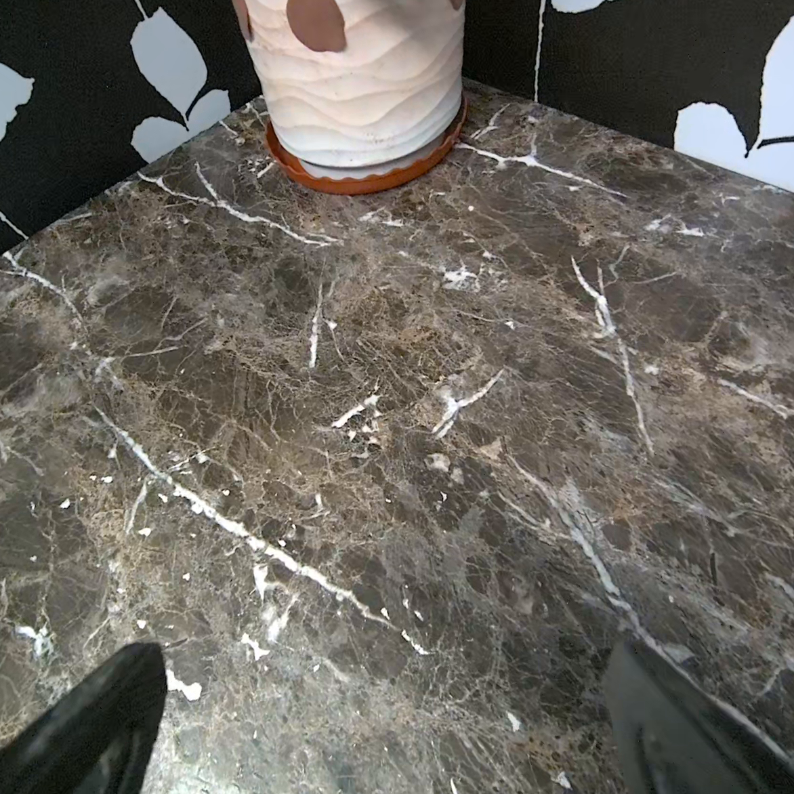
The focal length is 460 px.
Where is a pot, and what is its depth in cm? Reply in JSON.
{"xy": [353, 88], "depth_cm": 37.0}
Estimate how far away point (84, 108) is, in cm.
49.7
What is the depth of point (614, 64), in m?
0.456
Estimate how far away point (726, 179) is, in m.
0.402
